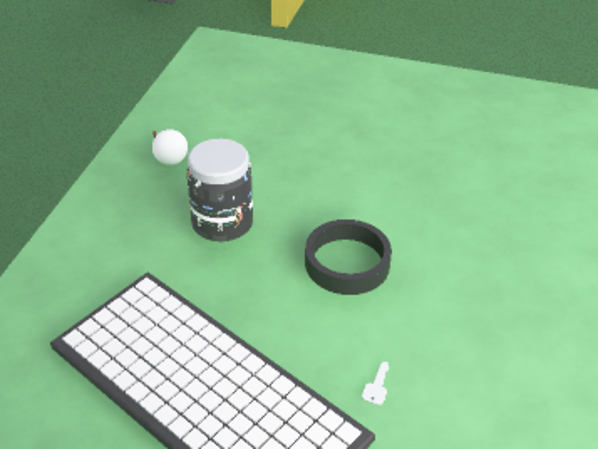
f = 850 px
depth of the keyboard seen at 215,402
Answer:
0.779 meters
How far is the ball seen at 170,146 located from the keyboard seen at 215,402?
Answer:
0.368 meters
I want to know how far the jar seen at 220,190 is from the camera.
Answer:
0.901 meters
